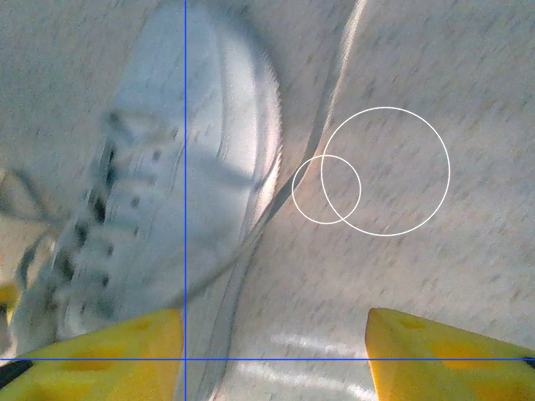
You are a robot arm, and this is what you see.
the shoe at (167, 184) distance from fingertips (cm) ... 10
